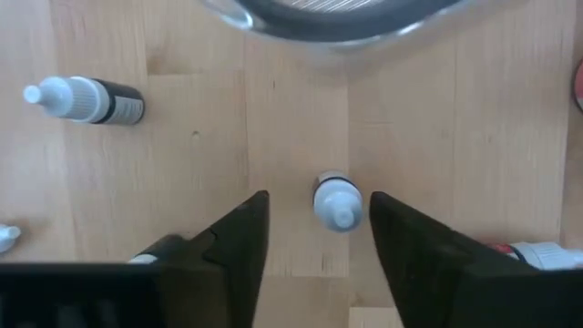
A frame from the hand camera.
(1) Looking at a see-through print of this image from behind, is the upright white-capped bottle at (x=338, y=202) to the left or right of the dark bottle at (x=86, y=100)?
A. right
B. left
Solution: B
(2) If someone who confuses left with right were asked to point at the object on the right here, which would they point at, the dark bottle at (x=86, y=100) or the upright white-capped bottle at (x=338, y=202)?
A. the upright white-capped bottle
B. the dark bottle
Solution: B
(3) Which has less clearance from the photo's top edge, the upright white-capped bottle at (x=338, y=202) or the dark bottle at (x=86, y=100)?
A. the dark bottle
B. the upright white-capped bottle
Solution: A
